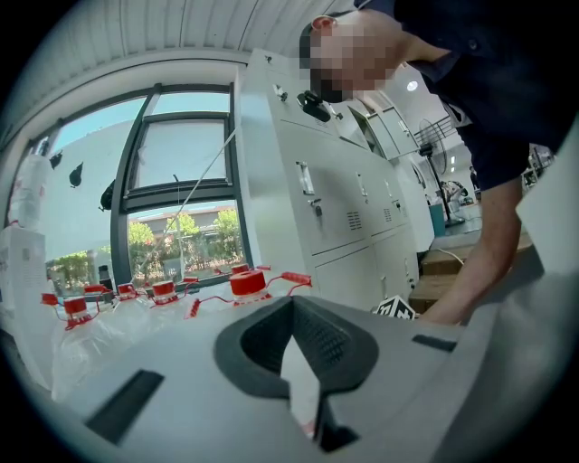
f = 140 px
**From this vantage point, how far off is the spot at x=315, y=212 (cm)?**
36.5

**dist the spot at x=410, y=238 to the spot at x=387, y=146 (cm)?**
64.5

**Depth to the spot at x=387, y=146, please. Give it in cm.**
74.8

